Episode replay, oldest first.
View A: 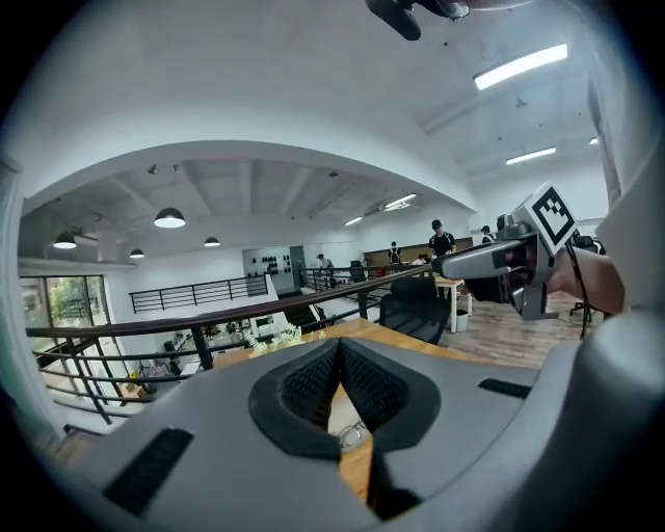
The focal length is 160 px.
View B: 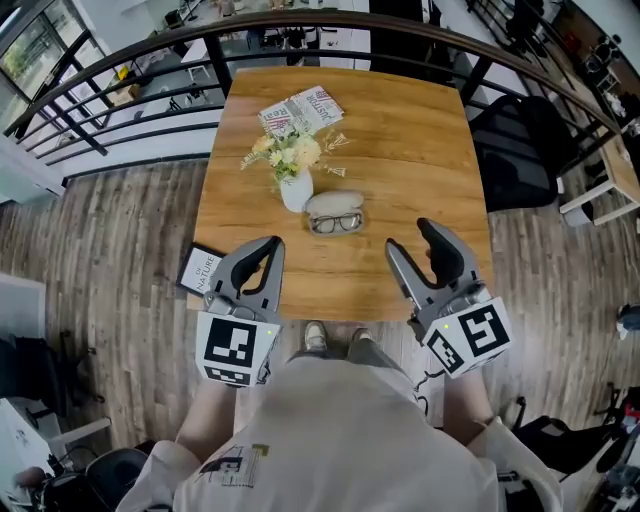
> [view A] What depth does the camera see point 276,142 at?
1.04m, roughly.
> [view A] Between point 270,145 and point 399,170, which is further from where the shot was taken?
Point 399,170 sits farther back.
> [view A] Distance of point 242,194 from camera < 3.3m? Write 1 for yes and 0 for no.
0
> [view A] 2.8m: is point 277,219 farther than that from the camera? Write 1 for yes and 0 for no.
1
